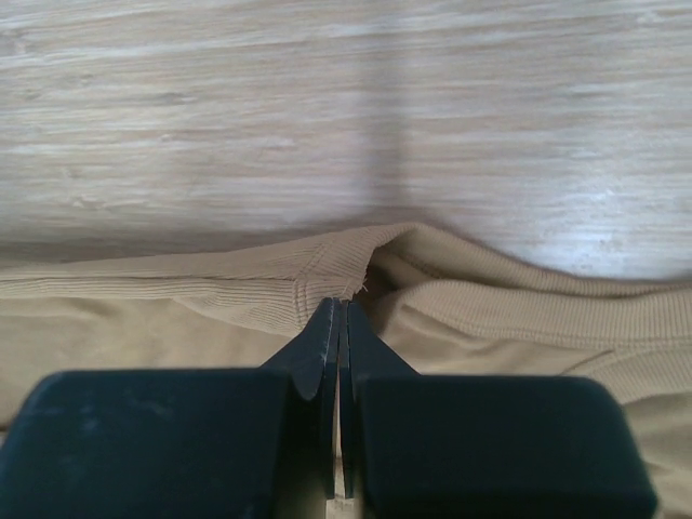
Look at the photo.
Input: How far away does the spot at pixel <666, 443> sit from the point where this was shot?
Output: About 17.9 centimeters
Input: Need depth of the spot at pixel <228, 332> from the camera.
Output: About 22.1 centimeters
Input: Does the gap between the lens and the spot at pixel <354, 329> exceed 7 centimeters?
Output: Yes
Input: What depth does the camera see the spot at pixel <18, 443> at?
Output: About 3.2 centimeters
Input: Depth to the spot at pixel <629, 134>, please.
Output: About 15.8 centimeters
